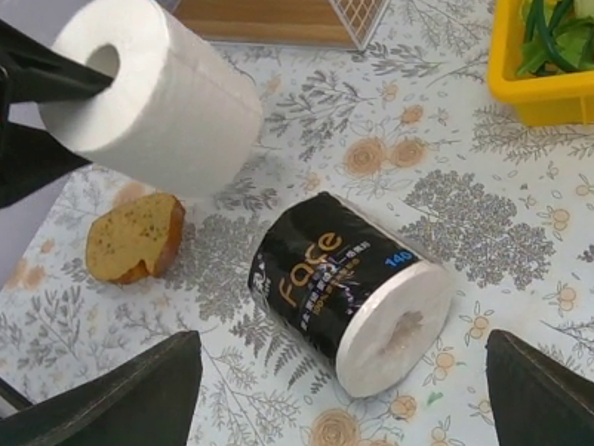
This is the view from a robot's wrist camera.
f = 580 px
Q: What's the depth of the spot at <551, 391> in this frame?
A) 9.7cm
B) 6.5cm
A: A)
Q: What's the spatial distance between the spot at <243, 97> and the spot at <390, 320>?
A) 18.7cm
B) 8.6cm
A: A)
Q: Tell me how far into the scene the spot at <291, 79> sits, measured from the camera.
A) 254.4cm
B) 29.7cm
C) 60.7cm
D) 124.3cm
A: C)
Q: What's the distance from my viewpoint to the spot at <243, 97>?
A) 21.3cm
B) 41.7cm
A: B)
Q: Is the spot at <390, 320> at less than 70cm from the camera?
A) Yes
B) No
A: A)
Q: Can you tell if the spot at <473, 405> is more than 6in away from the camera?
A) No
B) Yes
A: B)
